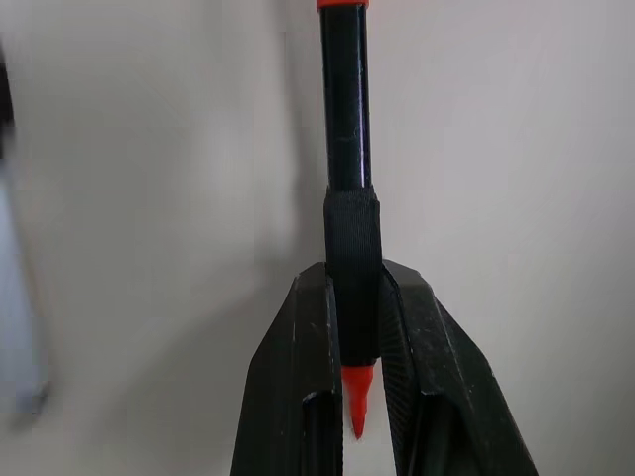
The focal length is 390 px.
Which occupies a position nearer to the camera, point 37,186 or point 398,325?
point 398,325

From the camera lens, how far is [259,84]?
95 millimetres

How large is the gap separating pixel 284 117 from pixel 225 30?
0.082ft

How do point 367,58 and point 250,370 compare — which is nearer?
point 250,370

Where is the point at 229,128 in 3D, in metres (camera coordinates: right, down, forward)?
(-0.021, -0.028, 0.098)

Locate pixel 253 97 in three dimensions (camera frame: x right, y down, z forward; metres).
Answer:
(-0.015, -0.035, 0.096)

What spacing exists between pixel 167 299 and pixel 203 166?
0.038 metres

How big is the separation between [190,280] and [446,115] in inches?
3.03

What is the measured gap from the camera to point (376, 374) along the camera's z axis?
0.104 metres

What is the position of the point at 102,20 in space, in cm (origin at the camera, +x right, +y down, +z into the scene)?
(-5.2, -5.4, 9.5)

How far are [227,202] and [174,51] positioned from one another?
0.129 feet

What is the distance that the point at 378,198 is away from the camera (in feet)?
0.307

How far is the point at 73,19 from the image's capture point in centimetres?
9.5

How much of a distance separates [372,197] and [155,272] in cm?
6.1

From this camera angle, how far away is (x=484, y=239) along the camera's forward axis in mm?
96

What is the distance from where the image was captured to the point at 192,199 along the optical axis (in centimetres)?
10.2

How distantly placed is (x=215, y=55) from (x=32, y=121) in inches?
2.01

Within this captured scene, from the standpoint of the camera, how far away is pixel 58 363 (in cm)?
11.0

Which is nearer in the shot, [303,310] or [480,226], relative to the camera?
[303,310]

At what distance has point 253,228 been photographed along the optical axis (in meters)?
0.101

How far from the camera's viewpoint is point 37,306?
108mm
